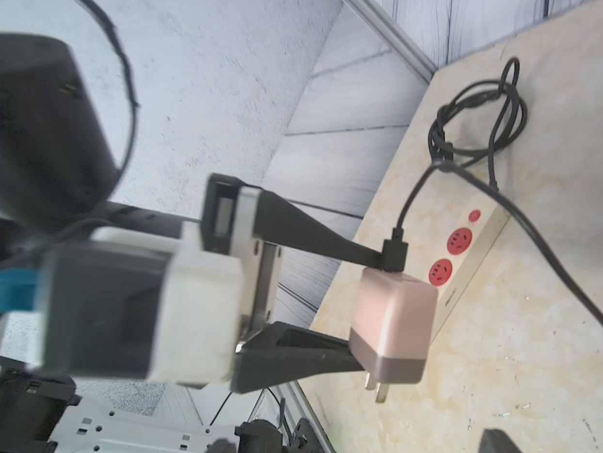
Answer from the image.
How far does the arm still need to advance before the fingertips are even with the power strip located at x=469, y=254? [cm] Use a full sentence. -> Counting only the direction the gripper points, the power strip located at x=469, y=254 is ahead of the jaw tips by 30.0 cm.
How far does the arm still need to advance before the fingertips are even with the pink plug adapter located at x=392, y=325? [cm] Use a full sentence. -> Counting only the direction the gripper points, the pink plug adapter located at x=392, y=325 is ahead of the jaw tips by 4.9 cm.
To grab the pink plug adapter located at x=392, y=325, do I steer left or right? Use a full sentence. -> Horizontally, the pink plug adapter located at x=392, y=325 is offset from the gripper to the right.
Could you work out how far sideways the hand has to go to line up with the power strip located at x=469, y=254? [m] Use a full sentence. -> The side-to-side move that centers the gripper on the power strip located at x=469, y=254 is 0.156 m right.
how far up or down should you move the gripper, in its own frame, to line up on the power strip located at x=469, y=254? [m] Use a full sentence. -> The up/down offset of the power strip located at x=469, y=254 from the tool axis, in the end effector's frame, is 0.087 m down.
